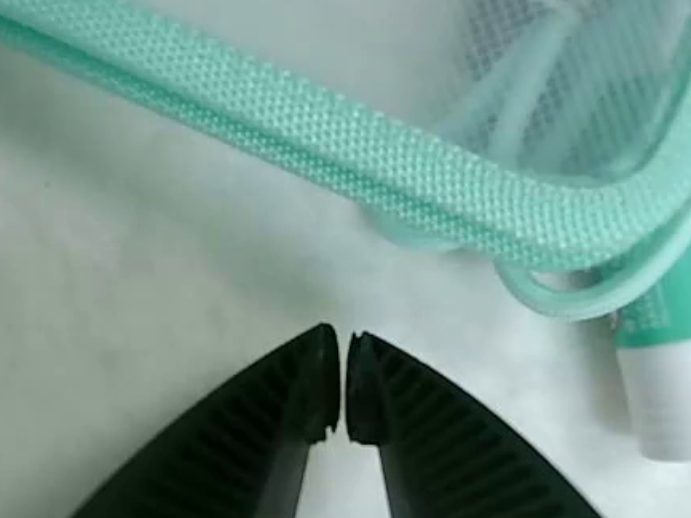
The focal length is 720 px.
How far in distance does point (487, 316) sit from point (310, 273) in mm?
36

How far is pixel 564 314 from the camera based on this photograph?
5.28 inches

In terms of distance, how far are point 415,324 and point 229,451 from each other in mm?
50

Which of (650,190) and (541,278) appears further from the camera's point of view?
(541,278)

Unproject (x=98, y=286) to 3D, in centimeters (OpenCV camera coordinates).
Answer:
(-4.7, 0.5, 14.3)

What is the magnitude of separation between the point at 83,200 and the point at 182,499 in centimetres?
7.3

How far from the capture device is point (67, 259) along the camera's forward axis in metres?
0.144

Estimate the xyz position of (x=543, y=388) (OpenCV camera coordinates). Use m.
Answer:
(0.039, 0.025, 0.139)

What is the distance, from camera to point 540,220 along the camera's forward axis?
0.318ft

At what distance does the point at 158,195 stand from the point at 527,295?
7.4 centimetres

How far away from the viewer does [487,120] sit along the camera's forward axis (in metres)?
0.146

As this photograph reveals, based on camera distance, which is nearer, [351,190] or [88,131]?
[351,190]

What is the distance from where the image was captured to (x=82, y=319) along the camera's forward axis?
0.466 ft

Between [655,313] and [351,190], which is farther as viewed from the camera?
[655,313]

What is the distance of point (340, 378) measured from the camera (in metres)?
0.136

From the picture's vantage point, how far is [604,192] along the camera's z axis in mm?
98

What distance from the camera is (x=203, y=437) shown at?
4.12 inches
